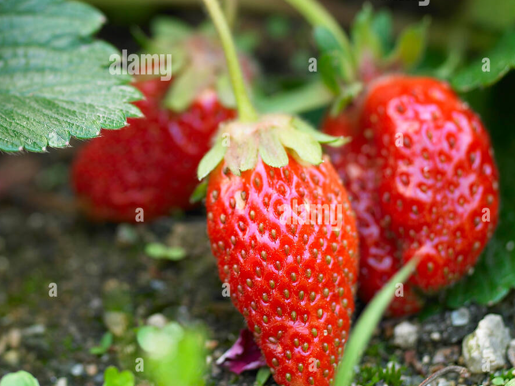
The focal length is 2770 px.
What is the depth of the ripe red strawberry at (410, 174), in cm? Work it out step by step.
Edges: (390, 75), (438, 290)
Actual size ≈ 3.9 cm
Apparent size = √((438 - 390)² + (290 - 75)²) = 220 px
Depth = focal length × actual size / apparent size = 2770 × 3.9 / 220 = 49.1 cm
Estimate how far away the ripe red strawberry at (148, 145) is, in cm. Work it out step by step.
Edges: (174, 80), (104, 220)
Actual size ≈ 2.9 cm
Apparent size = √((174 - 104)² + (220 - 80)²) = 157 px
Depth = focal length × actual size / apparent size = 2770 × 2.9 / 157 = 51.2 cm
